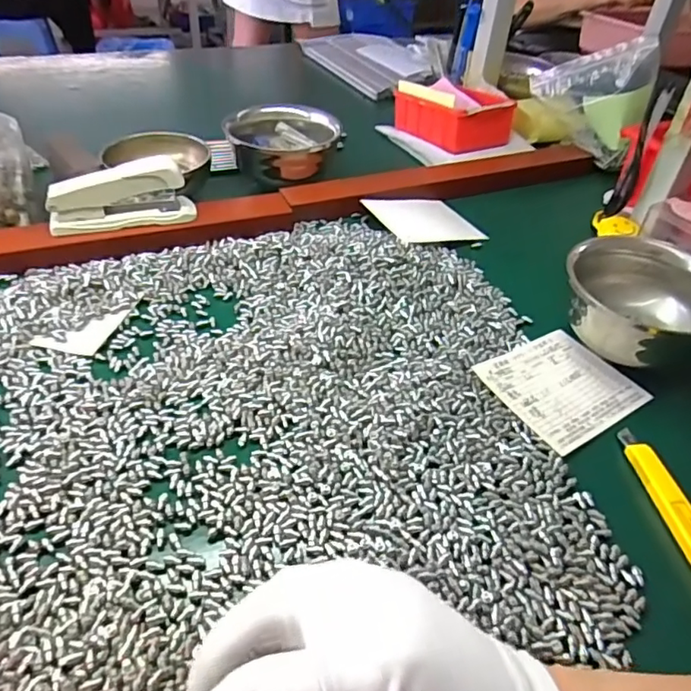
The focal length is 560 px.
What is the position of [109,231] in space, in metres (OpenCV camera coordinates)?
(-0.214, -0.104, 0.511)

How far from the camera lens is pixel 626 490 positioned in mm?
371

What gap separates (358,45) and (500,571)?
91.8 centimetres

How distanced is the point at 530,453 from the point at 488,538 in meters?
0.07

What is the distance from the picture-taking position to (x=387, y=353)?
0.44 m

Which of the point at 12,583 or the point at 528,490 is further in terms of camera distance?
the point at 528,490

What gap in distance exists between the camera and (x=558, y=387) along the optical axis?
419mm

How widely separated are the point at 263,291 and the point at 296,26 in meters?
1.68

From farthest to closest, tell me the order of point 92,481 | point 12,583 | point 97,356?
1. point 97,356
2. point 92,481
3. point 12,583

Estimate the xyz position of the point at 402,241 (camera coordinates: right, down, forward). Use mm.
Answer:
(54, -98, 528)

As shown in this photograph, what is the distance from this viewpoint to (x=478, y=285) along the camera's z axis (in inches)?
19.86

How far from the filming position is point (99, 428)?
0.37 meters

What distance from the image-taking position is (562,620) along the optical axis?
0.29 m

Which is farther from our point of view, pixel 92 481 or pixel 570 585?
pixel 92 481

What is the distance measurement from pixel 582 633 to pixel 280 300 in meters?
0.32

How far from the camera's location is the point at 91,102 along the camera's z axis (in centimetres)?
83.0

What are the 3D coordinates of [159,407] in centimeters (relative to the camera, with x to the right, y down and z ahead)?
(-12.7, 4.2, 38.5)

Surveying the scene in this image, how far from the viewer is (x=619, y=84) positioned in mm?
642

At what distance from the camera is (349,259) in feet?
1.63

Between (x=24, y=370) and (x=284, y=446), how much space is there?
0.654ft

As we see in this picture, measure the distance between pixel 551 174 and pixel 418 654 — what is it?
67.1 centimetres

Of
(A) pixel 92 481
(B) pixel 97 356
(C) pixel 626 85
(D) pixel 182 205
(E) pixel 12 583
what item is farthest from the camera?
(C) pixel 626 85

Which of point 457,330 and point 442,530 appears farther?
point 457,330
